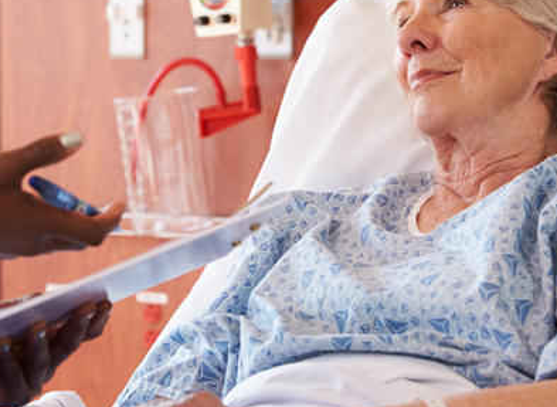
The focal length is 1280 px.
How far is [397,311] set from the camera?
1.75 metres

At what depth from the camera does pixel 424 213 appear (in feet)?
6.47

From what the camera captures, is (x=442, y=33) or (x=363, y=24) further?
(x=363, y=24)

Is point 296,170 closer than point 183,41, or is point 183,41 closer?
point 296,170

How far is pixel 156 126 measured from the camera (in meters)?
2.85

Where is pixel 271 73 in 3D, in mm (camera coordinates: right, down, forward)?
(-15, -287, 2831)

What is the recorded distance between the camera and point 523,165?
6.36 feet

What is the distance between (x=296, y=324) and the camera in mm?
1834

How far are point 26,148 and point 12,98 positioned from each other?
211 cm

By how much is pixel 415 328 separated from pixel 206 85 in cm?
125

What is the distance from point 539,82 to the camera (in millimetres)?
1947

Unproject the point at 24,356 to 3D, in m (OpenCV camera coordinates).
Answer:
(-0.25, 0.15, 1.27)

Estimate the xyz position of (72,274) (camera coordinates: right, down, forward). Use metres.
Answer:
(-0.49, 0.17, 3.04)

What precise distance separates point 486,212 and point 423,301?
0.17m

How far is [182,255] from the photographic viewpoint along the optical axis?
1.23 metres

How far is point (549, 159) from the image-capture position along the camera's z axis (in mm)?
1836

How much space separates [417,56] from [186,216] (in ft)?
3.43

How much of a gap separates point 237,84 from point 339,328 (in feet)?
3.74

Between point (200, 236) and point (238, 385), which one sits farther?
point (238, 385)

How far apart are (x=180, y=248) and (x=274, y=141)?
3.61 feet

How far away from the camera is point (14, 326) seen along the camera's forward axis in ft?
3.89

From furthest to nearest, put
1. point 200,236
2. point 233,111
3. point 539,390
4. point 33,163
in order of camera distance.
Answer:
point 233,111 → point 539,390 → point 200,236 → point 33,163

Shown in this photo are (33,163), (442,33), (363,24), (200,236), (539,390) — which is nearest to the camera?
(33,163)
